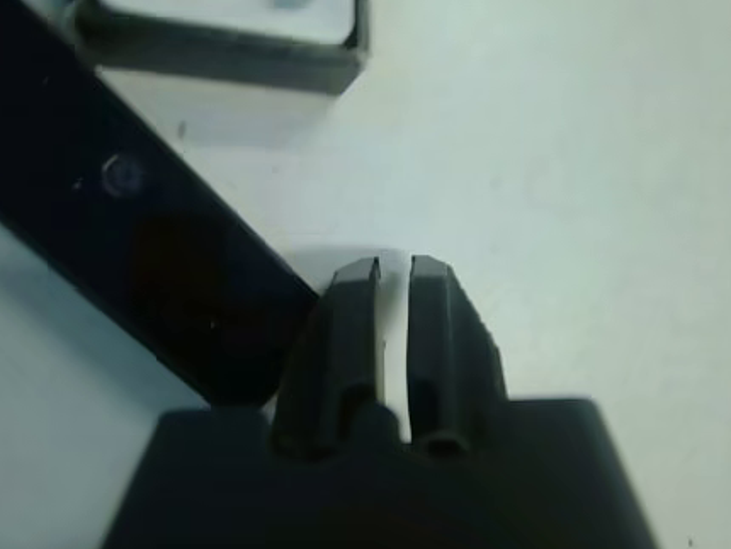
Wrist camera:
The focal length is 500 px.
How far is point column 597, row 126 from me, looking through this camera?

Point column 597, row 126 sits about 14.7 centimeters away.

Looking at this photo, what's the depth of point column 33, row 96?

9.3 centimeters from the camera.

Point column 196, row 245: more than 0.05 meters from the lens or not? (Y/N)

Y

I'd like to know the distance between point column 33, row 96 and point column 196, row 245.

Roughly 3.7 centimeters in a straight line.

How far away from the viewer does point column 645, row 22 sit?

Close to 15.2 centimeters.

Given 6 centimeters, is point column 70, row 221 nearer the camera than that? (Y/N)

N

